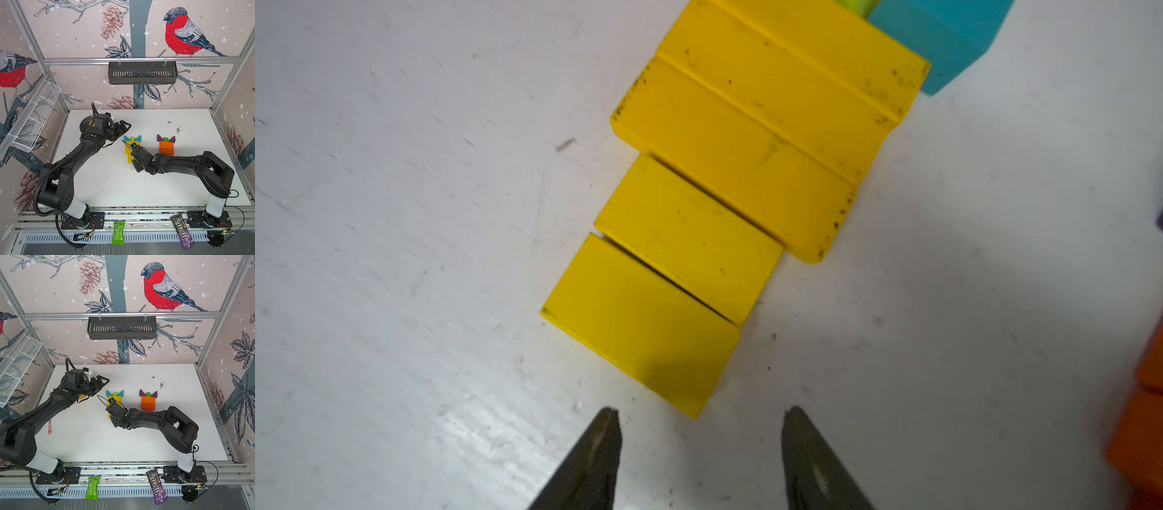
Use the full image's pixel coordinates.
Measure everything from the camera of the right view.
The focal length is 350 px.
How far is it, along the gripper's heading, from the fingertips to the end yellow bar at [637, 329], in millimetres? 26 millimetres
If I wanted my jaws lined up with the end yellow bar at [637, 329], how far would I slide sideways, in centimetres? 2.2 centimetres to the left
